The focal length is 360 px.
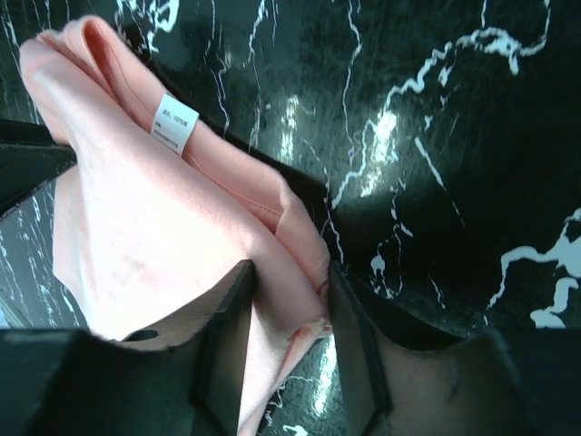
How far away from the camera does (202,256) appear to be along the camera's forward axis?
16.9 centimetres

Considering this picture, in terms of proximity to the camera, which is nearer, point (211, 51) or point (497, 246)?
point (497, 246)

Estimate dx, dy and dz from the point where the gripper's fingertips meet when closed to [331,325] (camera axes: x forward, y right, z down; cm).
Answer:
(-1.0, 1.7, 2.1)

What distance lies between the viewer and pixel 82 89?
18.5cm

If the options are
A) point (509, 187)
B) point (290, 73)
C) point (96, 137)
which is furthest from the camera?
point (96, 137)

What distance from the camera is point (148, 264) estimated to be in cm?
20.1

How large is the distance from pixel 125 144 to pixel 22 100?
0.212 metres

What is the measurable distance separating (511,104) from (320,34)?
0.215 feet

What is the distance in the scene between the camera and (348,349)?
0.325ft

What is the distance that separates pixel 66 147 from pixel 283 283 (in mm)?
191

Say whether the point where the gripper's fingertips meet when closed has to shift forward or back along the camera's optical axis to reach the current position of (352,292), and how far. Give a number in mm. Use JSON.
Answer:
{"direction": "back", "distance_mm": 43}

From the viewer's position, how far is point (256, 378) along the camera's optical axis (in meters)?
0.166

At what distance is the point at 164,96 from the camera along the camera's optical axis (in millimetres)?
175

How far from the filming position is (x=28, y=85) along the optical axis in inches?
8.01

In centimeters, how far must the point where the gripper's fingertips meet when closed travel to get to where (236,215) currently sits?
3.2

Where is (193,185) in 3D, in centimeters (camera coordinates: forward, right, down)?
(16.1, -4.5, -1.6)

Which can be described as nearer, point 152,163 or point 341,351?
point 341,351

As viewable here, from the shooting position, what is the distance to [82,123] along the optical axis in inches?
7.24

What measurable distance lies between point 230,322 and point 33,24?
28.0 centimetres

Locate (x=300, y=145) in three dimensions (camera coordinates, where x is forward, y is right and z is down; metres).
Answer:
(0.143, 0.002, -0.031)

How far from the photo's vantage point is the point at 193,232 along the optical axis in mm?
166

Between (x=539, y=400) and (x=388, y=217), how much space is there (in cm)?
10.1

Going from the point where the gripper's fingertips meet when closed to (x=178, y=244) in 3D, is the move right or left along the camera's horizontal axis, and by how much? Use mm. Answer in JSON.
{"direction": "left", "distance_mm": 56}

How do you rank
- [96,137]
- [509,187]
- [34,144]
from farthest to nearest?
[34,144], [96,137], [509,187]

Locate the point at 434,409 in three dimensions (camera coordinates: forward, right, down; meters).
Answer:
(0.048, 0.019, 0.025)

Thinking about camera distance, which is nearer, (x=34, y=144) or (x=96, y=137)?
(x=96, y=137)

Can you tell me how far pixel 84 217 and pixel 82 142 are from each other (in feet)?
0.178
